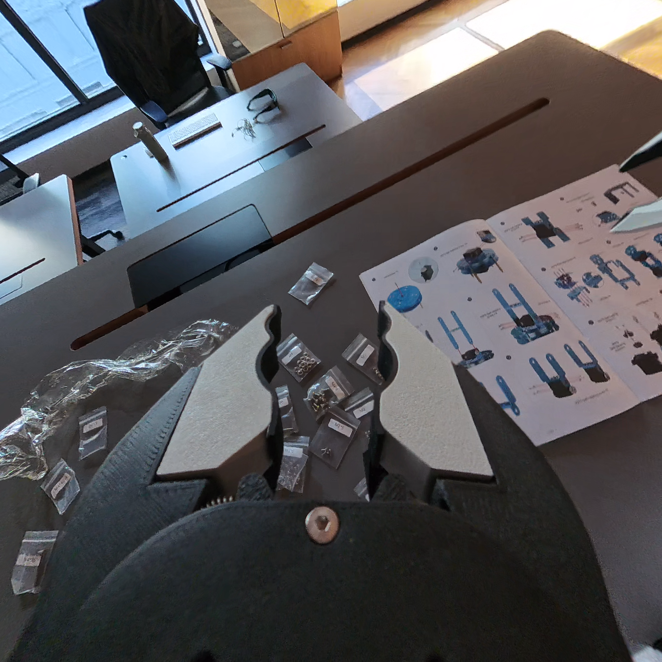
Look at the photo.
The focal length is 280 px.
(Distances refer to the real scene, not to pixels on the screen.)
the spot at 108,207 → the spot at 29,268 length: 1.47 m.
farthest of the spot at 577,100 and the spot at 36,20: The spot at 36,20.
the spot at 420,422 ↔ the spot at 70,411 distance: 0.53 m.
proximity winner the spot at 183,81 vs the spot at 70,411: The spot at 70,411.
